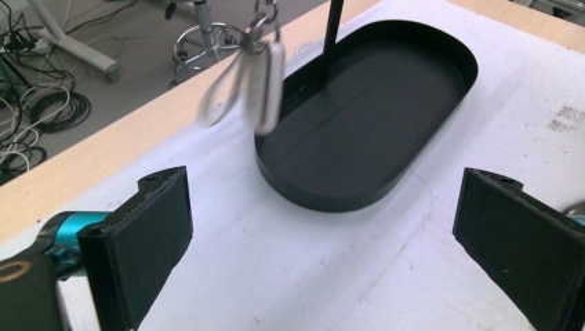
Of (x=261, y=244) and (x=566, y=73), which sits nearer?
(x=261, y=244)

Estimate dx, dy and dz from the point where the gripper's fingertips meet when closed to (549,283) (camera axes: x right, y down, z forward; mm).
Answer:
(48, 19, -47)

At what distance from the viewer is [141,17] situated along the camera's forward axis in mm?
1589

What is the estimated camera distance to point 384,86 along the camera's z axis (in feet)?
1.172

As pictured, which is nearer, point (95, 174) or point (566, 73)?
point (95, 174)

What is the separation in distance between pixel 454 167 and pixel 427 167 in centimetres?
2.7

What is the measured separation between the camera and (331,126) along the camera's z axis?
1.051 ft

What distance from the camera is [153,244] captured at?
7.4 centimetres

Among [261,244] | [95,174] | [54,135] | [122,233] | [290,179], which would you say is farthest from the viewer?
[54,135]

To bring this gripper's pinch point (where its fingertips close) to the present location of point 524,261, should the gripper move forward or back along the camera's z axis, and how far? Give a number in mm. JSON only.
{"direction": "back", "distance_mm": 41}

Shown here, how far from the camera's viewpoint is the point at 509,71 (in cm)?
37.8

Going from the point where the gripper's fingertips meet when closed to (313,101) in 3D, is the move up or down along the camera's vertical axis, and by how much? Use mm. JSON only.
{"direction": "up", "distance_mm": 81}

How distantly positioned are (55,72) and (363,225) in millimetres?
1618

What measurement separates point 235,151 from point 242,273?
123 millimetres

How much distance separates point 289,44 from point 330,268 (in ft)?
1.082

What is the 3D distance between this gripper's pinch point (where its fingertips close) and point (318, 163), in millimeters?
181

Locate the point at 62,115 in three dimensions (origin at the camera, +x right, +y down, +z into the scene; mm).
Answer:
(-912, -200, 1178)

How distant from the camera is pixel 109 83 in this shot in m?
1.292

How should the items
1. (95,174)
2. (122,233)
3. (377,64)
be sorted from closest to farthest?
(122,233) → (95,174) → (377,64)

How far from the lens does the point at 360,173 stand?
11.30 inches

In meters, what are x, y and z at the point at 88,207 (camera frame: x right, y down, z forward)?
(-0.185, 0.038, 0.269)

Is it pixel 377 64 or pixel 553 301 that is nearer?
pixel 553 301

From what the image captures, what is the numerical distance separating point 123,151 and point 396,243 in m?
0.293

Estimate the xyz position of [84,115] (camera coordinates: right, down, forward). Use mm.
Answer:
(-826, -201, 1181)

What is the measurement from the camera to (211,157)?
300mm

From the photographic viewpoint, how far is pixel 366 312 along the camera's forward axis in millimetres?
220
